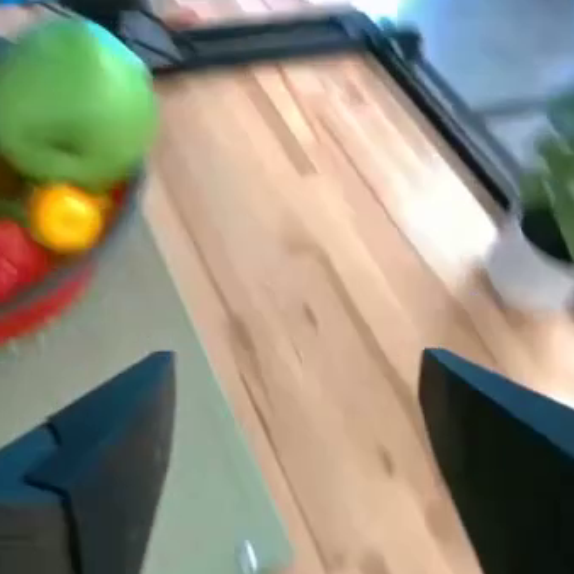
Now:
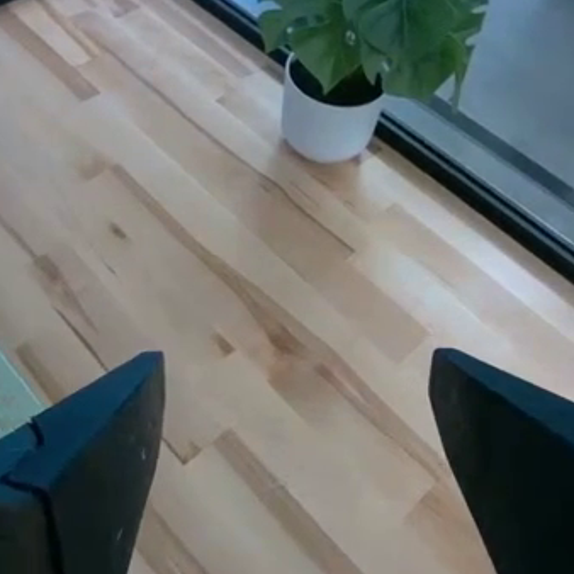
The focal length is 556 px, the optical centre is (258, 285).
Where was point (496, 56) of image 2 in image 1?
out of view
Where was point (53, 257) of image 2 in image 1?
[248, 324]
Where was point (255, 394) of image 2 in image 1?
[409, 525]
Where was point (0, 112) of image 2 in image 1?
[226, 167]
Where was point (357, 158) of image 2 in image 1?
[553, 317]
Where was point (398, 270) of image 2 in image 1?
hidden
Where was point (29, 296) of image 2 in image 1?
[219, 353]
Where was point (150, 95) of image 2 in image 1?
[362, 190]
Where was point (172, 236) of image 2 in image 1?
[359, 336]
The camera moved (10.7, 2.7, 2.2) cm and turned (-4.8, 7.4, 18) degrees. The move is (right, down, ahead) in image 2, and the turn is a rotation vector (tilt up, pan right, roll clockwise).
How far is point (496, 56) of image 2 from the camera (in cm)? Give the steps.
Same point in image 1: out of view, so can't triangulate
Depth by eye: about 209.1 cm
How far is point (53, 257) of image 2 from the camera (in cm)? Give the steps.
Same point in image 1: (248, 324)
Lens distortion: small
Corrected for the turn = (248, 324) rotated by (4.8, -7.4, -18) degrees = (182, 291)
Disparity in x = 182 - 53 = 129 px
Pixels from centre = 182 - 258 = -76 px
Depth = (focal length * move right - pixels from centre * move ahead) / disparity = (556 * 10.7 - (-76) * 2.2) / 129 = (5949.2 - (-167.2)) / 129 = 6116.4 / 129 = 47.4 cm
